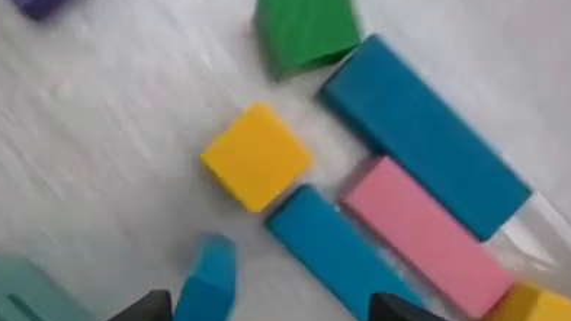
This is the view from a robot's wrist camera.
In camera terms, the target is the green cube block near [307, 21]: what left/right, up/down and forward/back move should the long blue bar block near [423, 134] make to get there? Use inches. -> left by 1.9 inches, up by 1.4 inches, back by 0.8 inches
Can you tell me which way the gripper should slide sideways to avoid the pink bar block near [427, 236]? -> left
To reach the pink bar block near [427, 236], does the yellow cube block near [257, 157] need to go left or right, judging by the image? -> right
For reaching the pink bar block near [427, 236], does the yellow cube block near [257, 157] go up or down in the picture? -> down
